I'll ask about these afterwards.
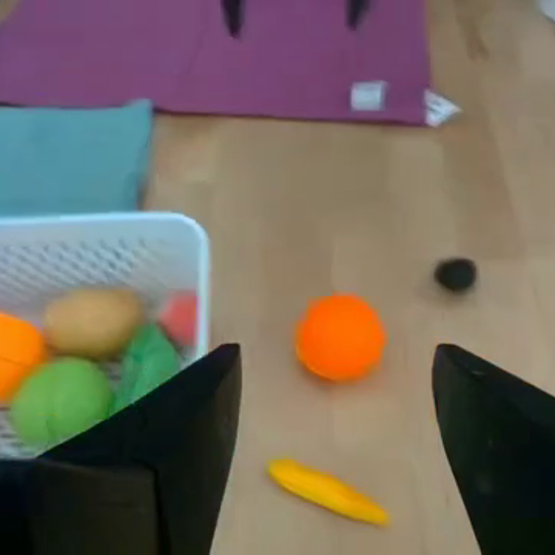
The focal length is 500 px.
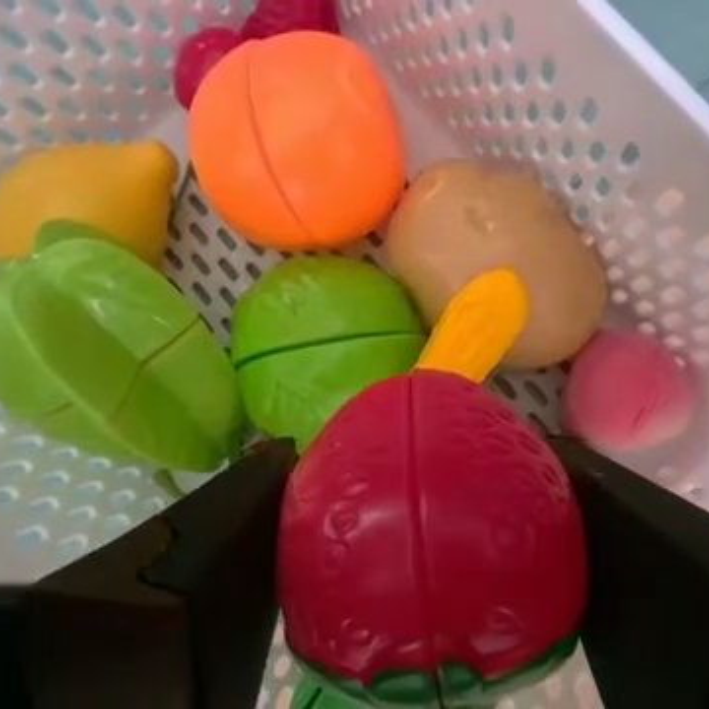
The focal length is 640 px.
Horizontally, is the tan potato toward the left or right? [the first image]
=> left
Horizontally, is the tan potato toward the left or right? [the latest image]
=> right
